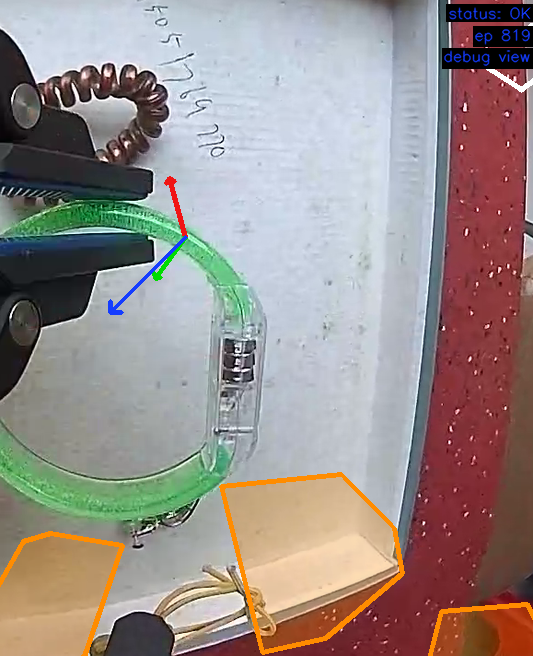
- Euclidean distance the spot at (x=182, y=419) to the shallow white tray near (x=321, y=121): 13.0 cm
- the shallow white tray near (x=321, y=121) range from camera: 21.3 cm
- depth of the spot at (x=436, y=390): 29.7 cm
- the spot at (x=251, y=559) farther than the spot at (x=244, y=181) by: 6.1 cm
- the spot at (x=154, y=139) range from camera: 18.5 cm
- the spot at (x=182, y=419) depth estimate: 22.3 cm
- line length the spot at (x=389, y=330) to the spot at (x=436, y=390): 6.6 cm
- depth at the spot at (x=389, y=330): 25.3 cm
